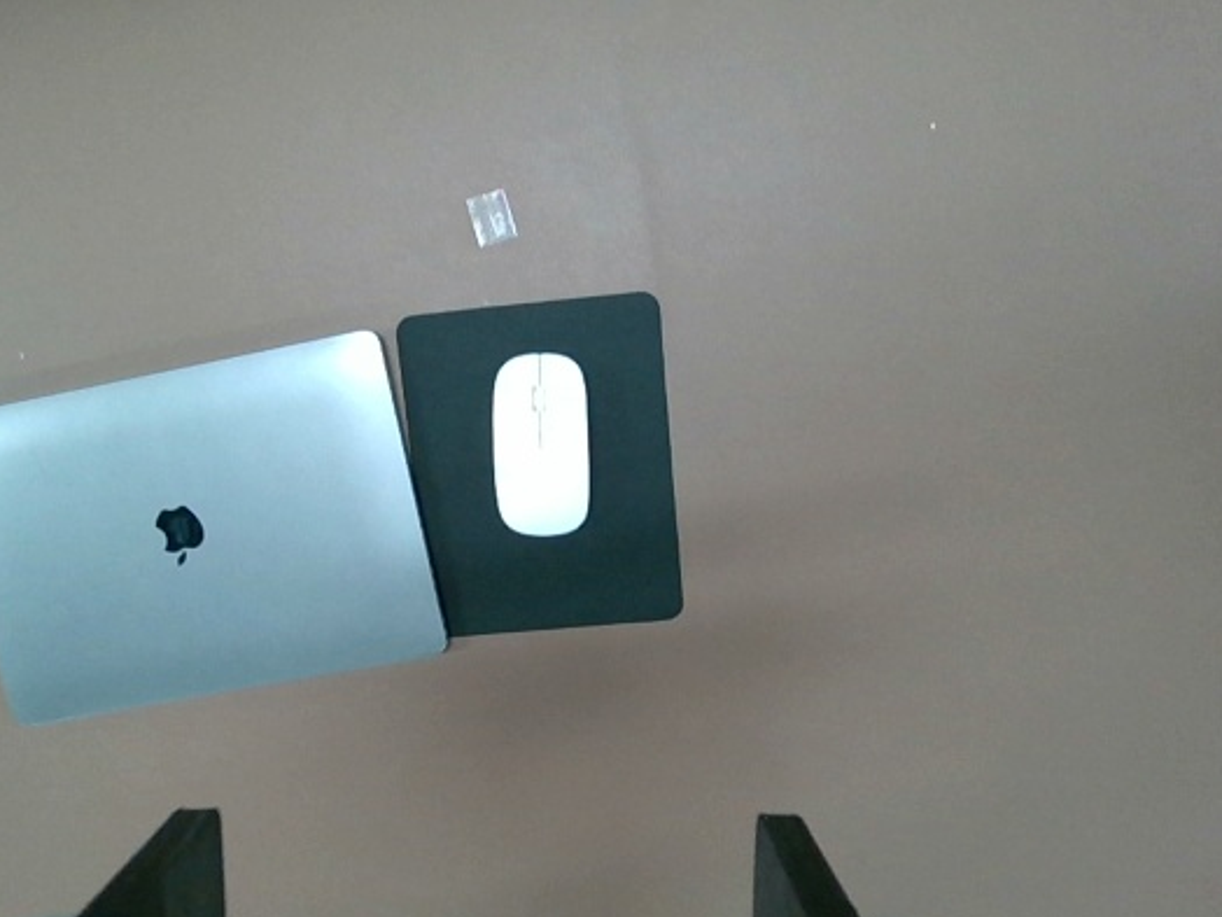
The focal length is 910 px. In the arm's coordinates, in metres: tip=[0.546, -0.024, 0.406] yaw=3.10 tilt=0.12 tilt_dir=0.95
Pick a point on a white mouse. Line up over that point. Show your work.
White mouse: at (544, 488)
Spot straight below the gripper: (574, 470)
Offset right in the picture ≈ -0.019 m
Offset up in the picture ≈ -0.011 m
Picture right, in the arm's axes = (cos(yaw), sin(yaw)) = (cos(3.10), sin(3.10)) = (-0.999, 0.042)
Picture up, in the arm's axes = (-sin(yaw), cos(yaw)) = (-0.042, -0.999)
Move = offset right × picture right + offset up × picture up = -0.019 × (-0.999, 0.042) + (-0.011) × (-0.042, -0.999) = (0.019, 0.010) m
New position = tip + move = (0.546, -0.024) + (0.019, 0.010) = (0.565, -0.014) m
Distance to move = √(0.019² + 0.010²) = 0.021 m
Lined up to begin with (within 0.02 m)? 0.021 ≥ 0.02, so no
